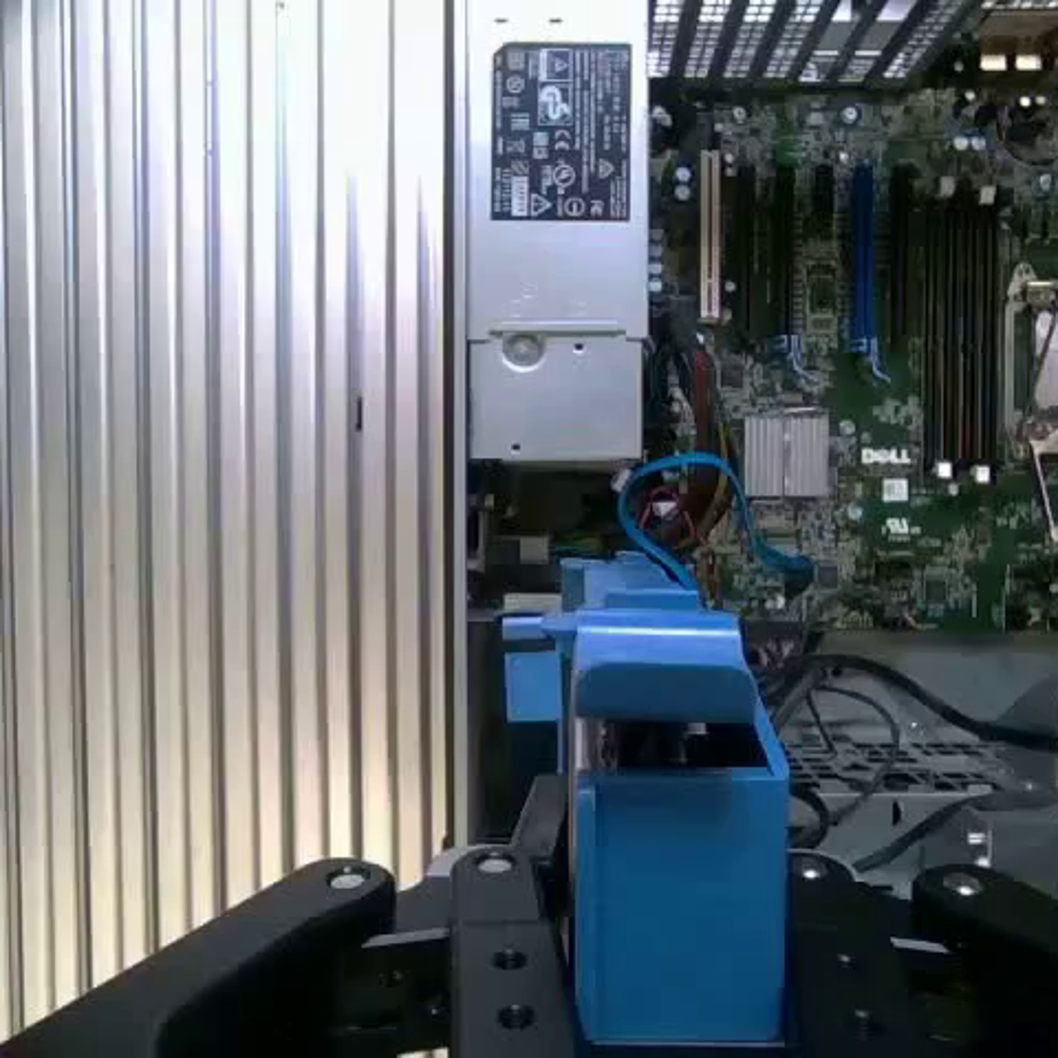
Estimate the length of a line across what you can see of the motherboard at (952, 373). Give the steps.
Real span ~ 28.0 cm
Edge pixels: (949, 627), (957, 91)
Apparent span = sqrt((957 - 949)**2 + (627 - 91)**2) = 536 px
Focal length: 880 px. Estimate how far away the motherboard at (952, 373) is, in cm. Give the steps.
Distance = focal length * real span / apparent span = 880 * 28.0 / 536 = 46.0 cm
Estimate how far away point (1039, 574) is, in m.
0.464
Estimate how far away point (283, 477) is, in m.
0.480
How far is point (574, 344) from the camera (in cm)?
31.6
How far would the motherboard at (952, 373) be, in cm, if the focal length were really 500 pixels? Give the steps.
Distance = focal length * real span / apparent span = 500 * 28.0 / 536 = 26.1 cm
